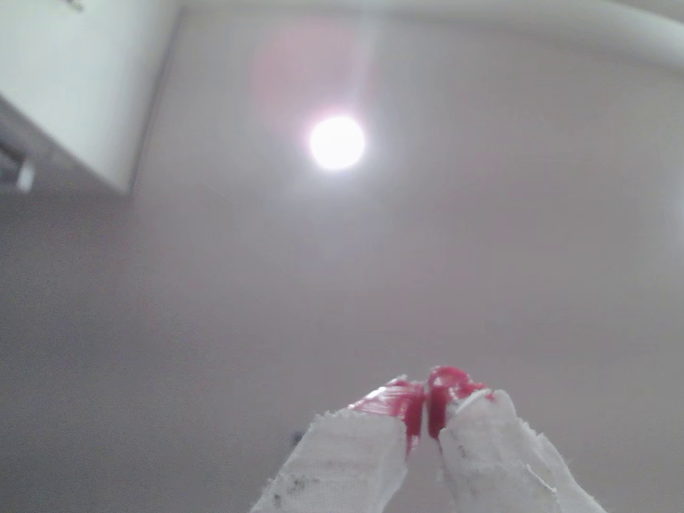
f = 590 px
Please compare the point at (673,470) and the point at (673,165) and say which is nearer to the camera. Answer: point at (673,470)
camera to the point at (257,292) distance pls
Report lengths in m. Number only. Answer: 1.52
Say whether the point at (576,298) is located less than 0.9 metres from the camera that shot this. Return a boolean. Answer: false
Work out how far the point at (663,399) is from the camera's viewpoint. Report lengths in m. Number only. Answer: 1.35
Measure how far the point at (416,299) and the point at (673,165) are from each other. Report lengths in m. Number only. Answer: 0.90
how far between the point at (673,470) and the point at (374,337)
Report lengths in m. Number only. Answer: 0.94
